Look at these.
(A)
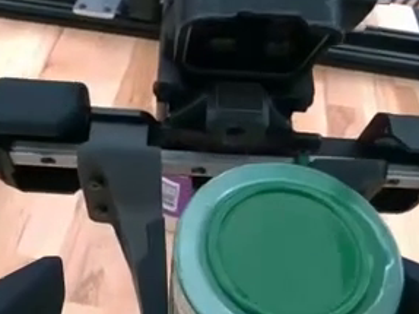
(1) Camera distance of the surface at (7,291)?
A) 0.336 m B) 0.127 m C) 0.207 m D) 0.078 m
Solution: D
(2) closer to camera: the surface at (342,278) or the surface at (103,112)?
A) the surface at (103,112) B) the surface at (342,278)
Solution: B
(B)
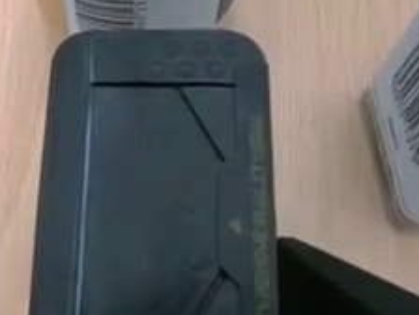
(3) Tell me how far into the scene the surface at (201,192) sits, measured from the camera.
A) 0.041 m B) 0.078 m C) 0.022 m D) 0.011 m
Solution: B
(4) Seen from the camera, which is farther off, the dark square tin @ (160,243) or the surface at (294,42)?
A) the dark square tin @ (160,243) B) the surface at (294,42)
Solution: B
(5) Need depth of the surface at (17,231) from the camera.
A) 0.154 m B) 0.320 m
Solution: A
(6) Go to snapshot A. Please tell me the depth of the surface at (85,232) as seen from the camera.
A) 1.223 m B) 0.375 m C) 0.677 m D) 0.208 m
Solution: B
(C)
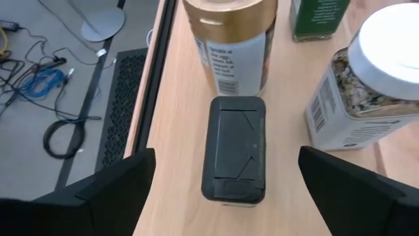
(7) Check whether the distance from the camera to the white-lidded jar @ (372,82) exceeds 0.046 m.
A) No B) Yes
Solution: B
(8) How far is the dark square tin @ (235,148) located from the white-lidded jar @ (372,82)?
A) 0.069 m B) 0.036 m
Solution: A
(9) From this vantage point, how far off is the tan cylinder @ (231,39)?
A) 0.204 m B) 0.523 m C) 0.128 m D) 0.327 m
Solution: C
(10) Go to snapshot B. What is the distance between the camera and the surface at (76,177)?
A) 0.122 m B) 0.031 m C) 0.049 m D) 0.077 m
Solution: D
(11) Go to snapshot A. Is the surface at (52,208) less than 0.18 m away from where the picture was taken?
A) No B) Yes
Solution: A
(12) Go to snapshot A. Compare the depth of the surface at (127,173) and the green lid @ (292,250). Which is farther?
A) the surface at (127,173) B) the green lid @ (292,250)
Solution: A
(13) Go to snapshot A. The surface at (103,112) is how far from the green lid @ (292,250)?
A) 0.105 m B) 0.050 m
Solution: A
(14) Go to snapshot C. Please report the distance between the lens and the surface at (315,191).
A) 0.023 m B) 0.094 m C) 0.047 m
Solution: B
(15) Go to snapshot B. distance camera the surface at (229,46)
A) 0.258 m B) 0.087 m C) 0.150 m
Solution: B
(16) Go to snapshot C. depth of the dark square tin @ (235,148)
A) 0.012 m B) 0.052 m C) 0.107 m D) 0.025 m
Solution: C
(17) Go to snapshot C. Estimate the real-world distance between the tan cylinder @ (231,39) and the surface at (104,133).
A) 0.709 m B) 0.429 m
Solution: A
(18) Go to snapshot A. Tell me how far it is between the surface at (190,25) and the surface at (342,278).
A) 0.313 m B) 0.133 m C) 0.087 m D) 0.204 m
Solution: C
